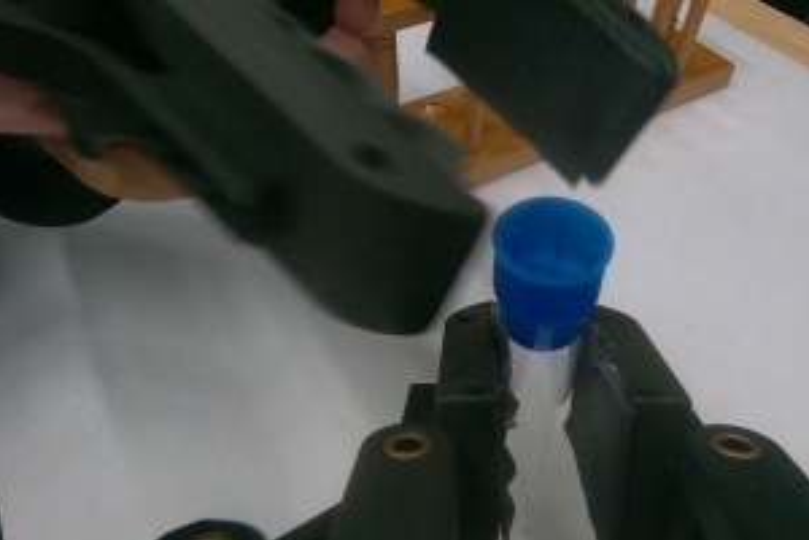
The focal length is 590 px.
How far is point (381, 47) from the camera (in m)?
0.268
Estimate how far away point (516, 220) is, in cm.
6.9
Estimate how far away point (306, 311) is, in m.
0.255
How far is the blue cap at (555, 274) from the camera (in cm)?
7.1
